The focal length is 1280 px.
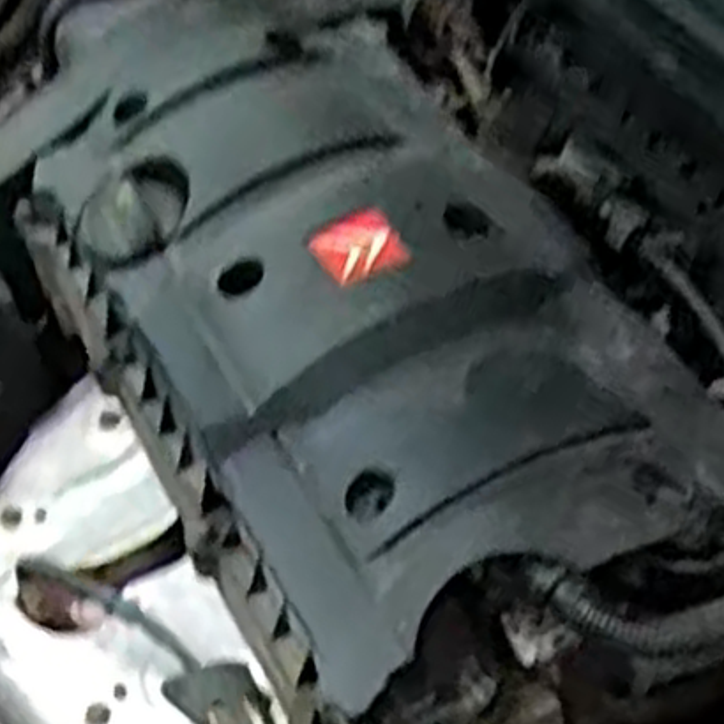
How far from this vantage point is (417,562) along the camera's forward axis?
1.644 feet

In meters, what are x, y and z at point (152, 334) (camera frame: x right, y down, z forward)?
(-0.100, -0.013, 0.609)

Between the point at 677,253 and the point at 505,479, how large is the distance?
16.2cm

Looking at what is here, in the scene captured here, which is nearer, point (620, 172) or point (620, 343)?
point (620, 343)

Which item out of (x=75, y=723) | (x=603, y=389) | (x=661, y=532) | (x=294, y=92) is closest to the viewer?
(x=661, y=532)

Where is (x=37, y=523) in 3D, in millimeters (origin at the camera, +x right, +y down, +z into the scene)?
(-183, 90, 706)

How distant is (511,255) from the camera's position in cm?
59.3

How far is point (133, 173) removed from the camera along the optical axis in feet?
2.21

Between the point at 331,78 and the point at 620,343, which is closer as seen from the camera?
the point at 620,343

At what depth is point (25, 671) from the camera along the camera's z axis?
64.8 cm

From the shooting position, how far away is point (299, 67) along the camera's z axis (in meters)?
0.72

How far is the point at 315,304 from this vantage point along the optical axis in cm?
57.6

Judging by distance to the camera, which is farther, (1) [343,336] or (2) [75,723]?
(2) [75,723]

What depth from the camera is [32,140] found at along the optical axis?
707 millimetres

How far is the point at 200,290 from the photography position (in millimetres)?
599

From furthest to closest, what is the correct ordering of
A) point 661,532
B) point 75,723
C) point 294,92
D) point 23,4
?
point 23,4 > point 294,92 > point 75,723 > point 661,532

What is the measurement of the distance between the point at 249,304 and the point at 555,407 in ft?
0.47

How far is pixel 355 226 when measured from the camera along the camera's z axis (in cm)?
59.8

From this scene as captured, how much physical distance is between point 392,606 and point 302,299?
0.15 m

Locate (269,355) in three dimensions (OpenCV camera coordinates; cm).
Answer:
(-4.1, -0.2, 56.7)

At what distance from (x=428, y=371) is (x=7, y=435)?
0.32 metres

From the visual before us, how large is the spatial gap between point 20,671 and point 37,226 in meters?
0.25
